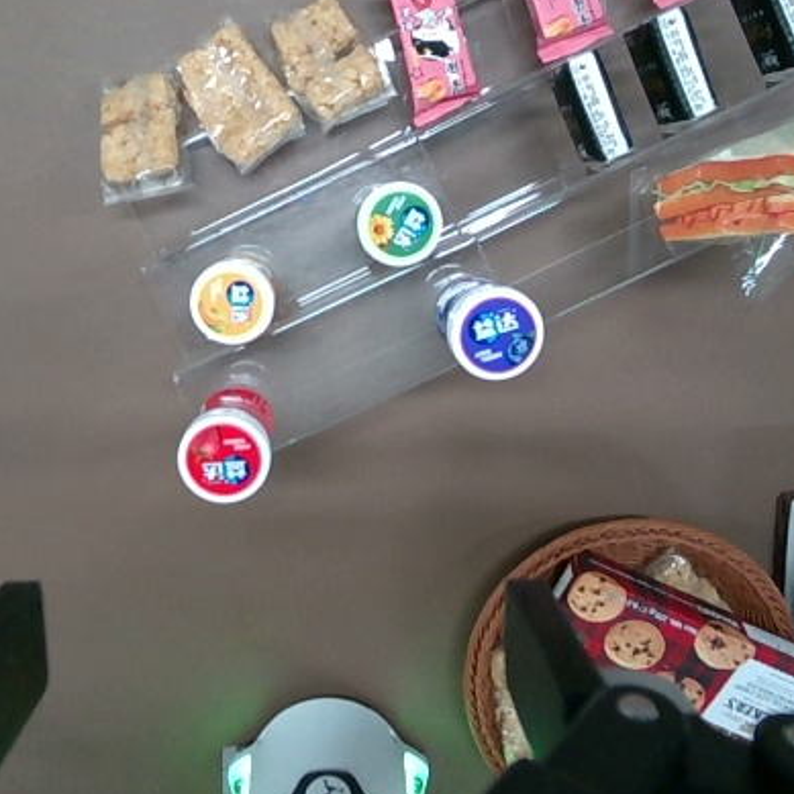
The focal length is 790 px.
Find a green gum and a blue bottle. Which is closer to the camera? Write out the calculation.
Green gum: at (401, 221), depth: about 51.4 cm
Blue bottle: at (494, 329), depth: about 45.9 cm
Compare the depths: 45.9 < 51.4
Closer to the camera: blue bottle
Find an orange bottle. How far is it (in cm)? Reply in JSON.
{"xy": [231, 299], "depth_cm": 51.7}
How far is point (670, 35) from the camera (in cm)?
52.2
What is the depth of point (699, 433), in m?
0.71
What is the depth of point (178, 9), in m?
0.66
